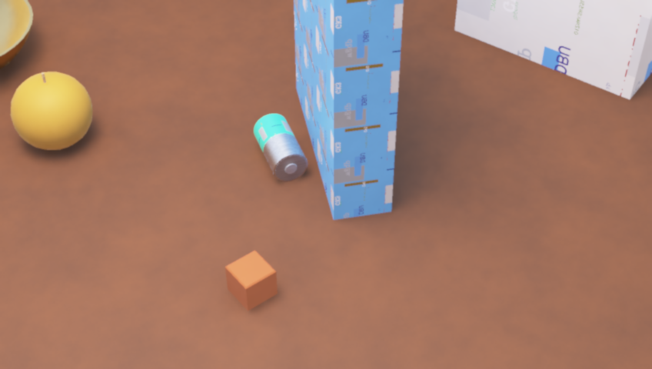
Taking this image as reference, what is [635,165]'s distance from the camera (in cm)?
95.4

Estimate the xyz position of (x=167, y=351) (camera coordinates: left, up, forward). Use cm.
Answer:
(12.5, -13.1, 80.1)

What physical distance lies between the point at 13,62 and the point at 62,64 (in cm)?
5.3

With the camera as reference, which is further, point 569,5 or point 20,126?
point 569,5

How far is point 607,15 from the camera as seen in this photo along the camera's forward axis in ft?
3.223

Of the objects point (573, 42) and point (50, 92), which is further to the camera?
point (573, 42)

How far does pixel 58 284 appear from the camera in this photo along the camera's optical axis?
2.794 ft

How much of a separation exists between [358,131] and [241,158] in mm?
166

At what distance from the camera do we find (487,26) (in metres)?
1.080

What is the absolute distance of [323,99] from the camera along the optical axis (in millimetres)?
864

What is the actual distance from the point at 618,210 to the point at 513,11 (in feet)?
0.827

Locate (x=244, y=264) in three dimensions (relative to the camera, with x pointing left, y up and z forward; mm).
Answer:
(66, -65, 828)

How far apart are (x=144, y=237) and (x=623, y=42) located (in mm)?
493

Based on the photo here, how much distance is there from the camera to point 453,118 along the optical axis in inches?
39.55

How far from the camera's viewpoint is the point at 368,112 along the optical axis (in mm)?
825

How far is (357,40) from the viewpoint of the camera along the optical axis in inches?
30.44

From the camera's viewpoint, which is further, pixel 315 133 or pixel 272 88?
pixel 272 88
